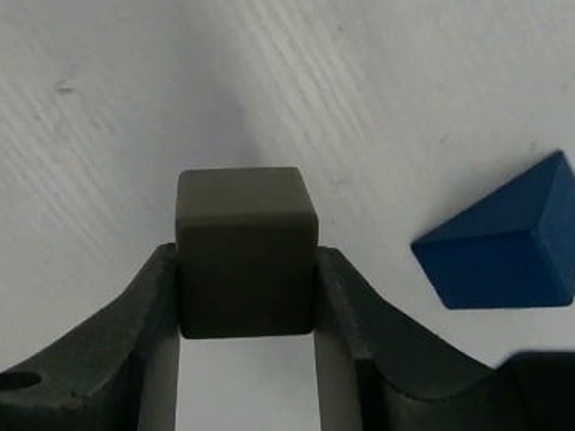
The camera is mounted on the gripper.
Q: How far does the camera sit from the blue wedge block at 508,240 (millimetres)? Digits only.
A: 182
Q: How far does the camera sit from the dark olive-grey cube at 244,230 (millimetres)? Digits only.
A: 129
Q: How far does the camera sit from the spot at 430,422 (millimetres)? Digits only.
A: 48
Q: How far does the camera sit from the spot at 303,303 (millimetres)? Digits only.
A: 138
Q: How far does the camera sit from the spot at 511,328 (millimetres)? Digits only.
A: 221
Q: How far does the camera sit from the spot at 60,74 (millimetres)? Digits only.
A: 168
